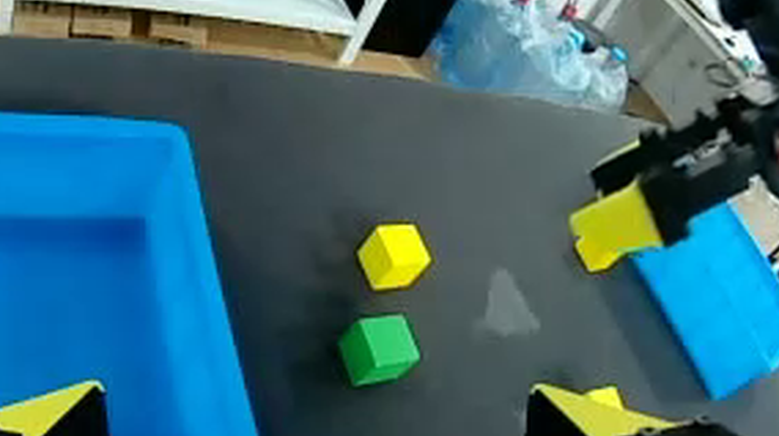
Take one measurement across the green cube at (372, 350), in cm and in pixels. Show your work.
Actual size ≈ 4.1 cm
Opposite edges: (343, 360), (413, 337)
Apparent size = √((413 - 343)² + (360 - 337)²) = 74 px
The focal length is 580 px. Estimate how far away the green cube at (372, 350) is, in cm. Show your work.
Distance = focal length × actual size / apparent size = 580 × 4.1 / 74 = 32.1 cm
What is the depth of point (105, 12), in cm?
156.9
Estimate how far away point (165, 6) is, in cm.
154.9
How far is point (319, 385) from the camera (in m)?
0.31
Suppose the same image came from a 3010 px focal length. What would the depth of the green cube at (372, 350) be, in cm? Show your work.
Distance = focal length × actual size / apparent size = 3010 × 4.1 / 74 = 166.8 cm
